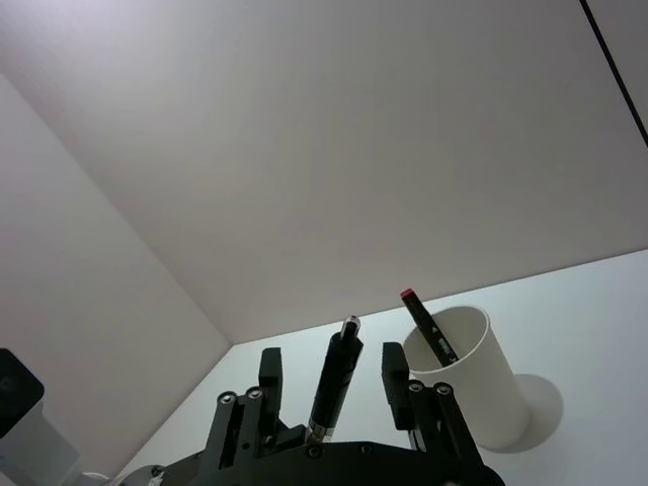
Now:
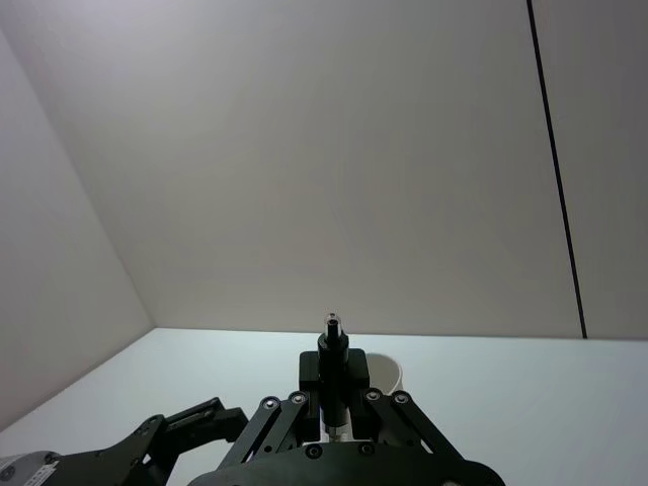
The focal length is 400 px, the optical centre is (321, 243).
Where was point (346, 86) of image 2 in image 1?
[350, 48]
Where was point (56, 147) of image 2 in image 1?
[100, 199]
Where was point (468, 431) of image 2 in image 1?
[576, 368]
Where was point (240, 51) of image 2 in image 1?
[238, 50]
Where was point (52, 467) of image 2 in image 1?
[159, 478]
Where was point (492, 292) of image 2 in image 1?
[563, 217]
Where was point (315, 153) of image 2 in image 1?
[337, 128]
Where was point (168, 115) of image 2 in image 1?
[189, 137]
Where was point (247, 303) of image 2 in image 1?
[311, 298]
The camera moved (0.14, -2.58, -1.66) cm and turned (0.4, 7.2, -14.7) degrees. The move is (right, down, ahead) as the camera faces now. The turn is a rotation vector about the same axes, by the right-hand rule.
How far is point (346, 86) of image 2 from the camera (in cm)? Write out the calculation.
Match in image 1: (350, 48)
Lens distortion: small
Corrected for the turn = (350, 48) rotated by (-0.4, -7.2, 14.7) degrees = (348, 60)
Disparity in y = 60 - 86 = -26 px
Pixels from centre = 60 - 243 = -183 px
Depth = (focal length * move down - pixels from centre * move ahead) / disparity = (400 * (-2.58) - (-183) * (-1.66)) / (-26) = (-1032 - 303.78) / (-26) = -1335.78 / (-26) = 51.4 cm
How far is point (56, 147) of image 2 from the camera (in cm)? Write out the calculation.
Match in image 1: (100, 199)
Lens distortion: small
Corrected for the turn = (100, 199) rotated by (-0.4, -7.2, 14.7) degrees = (50, 133)
Disparity in y = 133 - 147 = -14 px
Pixels from centre = 133 - 243 = -110 px
Depth = (focal length * move down - pixels from centre * move ahead) / disparity = (400 * (-2.58) - (-110) * (-1.66)) / (-14) = (-1032 - 182.6) / (-14) = -1214.6 / (-14) = 86.8 cm
